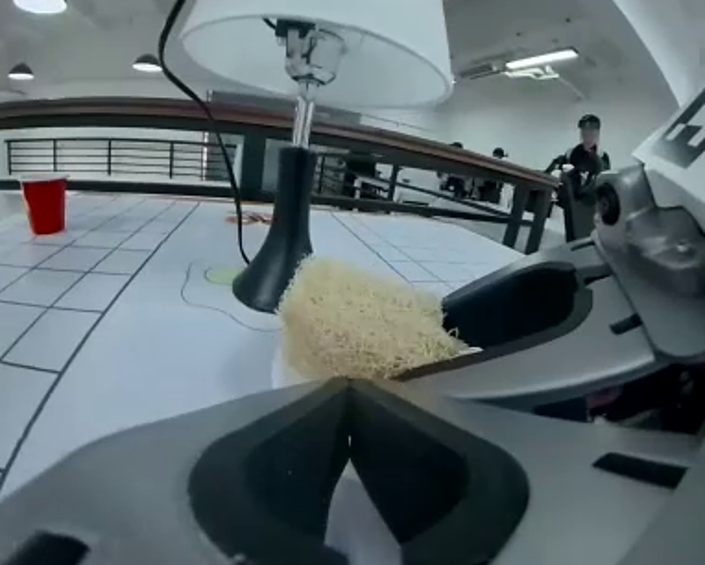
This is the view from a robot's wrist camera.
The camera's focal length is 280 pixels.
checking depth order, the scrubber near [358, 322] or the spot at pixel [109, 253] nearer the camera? scrubber near [358, 322]
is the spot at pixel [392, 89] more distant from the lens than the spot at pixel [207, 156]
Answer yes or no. No.
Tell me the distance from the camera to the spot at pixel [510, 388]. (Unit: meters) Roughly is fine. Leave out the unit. 0.07
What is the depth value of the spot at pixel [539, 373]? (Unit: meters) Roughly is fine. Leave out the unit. 0.07
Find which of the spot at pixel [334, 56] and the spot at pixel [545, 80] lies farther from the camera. spot at pixel [545, 80]
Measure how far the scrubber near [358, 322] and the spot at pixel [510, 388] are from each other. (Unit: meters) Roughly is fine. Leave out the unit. 0.06
